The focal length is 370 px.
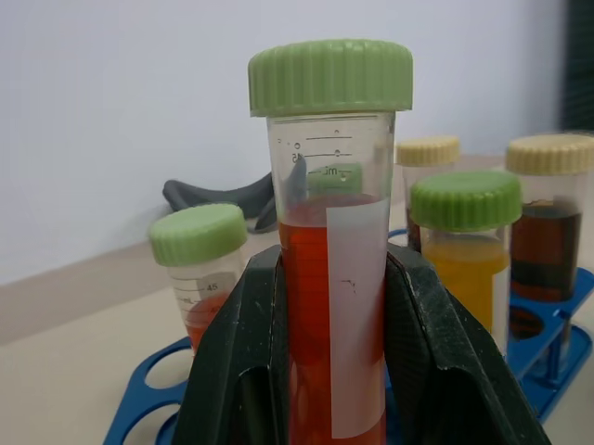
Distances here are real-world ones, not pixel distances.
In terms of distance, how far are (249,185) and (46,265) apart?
0.288 m

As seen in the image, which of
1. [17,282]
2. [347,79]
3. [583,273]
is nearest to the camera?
[347,79]

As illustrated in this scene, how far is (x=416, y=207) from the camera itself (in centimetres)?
12.7

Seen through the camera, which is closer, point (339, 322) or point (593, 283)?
point (339, 322)

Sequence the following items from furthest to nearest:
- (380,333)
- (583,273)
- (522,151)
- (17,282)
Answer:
(17,282)
(583,273)
(522,151)
(380,333)

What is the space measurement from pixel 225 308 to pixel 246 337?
1.0 centimetres

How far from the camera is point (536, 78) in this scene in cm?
89.2

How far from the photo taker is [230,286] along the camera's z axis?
0.136 metres

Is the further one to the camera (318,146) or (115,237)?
(115,237)

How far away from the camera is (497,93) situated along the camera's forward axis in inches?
33.12

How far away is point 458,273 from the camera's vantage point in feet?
0.409

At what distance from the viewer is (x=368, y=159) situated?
0.235ft

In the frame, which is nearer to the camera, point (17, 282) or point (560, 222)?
point (560, 222)

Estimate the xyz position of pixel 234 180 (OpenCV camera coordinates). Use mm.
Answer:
(-96, -67, 573)

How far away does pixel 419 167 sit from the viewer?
0.669ft

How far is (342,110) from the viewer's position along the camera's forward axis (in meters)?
0.065

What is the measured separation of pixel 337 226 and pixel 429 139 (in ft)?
0.528

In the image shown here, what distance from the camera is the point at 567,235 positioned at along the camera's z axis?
0.534ft

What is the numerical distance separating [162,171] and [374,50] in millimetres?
503

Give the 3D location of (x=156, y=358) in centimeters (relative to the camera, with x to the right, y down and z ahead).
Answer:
(-7.0, 6.8, 18.2)

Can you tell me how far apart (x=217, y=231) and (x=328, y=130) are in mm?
70

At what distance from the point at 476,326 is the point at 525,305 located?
134mm

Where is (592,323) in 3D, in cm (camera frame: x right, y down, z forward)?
(17.2, 5.8, 21.1)
